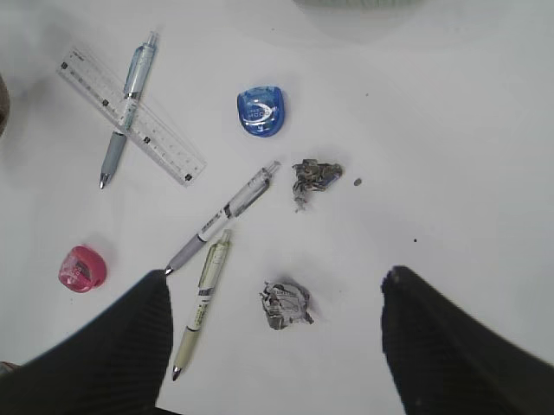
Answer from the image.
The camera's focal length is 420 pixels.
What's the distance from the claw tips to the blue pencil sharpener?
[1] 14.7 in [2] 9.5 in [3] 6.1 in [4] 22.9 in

[2] 9.5 in

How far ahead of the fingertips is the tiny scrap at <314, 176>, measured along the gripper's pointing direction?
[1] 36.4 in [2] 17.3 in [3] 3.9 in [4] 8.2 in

[4] 8.2 in

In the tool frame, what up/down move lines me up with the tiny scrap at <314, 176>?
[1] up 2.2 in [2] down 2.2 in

[2] down 2.2 in

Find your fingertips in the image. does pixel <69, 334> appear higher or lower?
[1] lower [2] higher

[1] lower

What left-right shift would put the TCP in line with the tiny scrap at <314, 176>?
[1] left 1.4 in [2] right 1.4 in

[2] right 1.4 in

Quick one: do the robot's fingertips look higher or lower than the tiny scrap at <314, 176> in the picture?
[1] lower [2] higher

[1] lower

